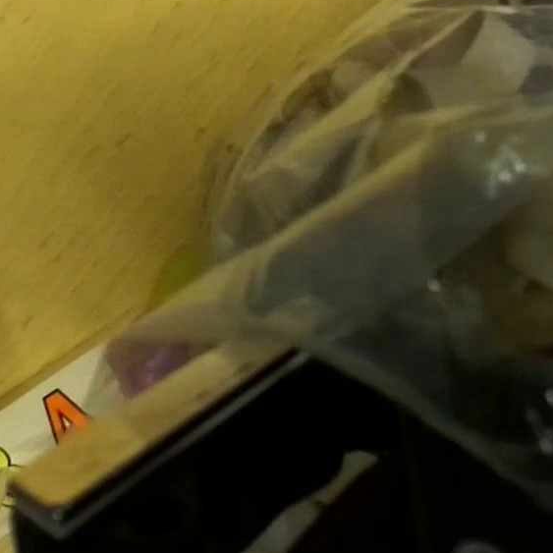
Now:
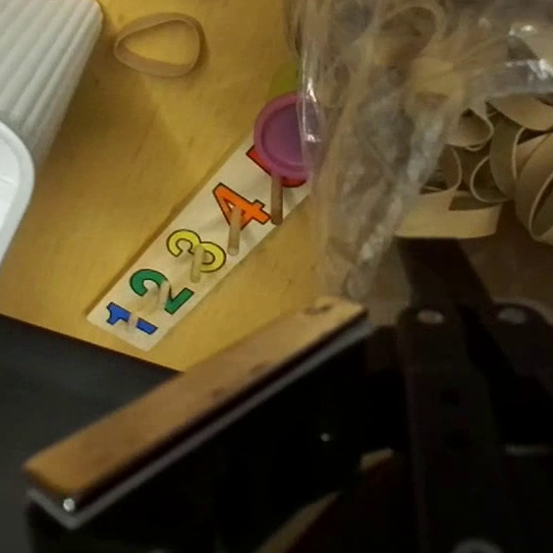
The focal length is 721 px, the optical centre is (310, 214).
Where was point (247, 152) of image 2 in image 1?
[105, 356]
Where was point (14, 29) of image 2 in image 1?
out of view
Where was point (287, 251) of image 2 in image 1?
hidden
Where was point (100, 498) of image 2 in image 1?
on the gripper
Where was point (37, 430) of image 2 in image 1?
out of view
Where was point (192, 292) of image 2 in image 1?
out of view
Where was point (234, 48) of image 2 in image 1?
[120, 207]
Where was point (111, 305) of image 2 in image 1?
out of view
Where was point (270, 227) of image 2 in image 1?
hidden
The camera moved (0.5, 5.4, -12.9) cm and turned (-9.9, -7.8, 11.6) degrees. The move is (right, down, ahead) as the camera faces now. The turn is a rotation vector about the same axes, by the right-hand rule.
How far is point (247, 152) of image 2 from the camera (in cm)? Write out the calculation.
In image 1: (105, 356)
Lens distortion: small
Without the rotation = (105, 356) rotated by (9.9, 7.8, -11.6) degrees = (229, 255)
Shift in y = 255 - 152 = 103 px
Pixels from centre = 255 - 214 = 41 px
Depth = (focal length · move down - pixels from centre · move ahead) / shift = (721 · 5.4 - 41 · (-12.9)) / 103 = (3893.4 - (-528.9)) / 103 = 4422.3 / 103 = 42.9 cm
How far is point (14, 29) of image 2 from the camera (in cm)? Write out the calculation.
In image 1: out of view, so can't triangulate
Depth ≈ 31.5 cm
